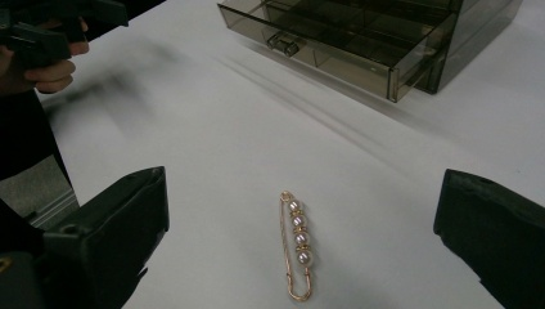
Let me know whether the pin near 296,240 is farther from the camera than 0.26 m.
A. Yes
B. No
B
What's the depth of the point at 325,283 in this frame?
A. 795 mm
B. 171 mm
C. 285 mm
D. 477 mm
B
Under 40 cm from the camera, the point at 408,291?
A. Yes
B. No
A
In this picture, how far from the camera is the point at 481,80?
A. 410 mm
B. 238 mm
B
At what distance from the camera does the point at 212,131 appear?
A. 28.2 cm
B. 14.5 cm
A
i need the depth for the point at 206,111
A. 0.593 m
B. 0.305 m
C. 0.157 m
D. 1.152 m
B
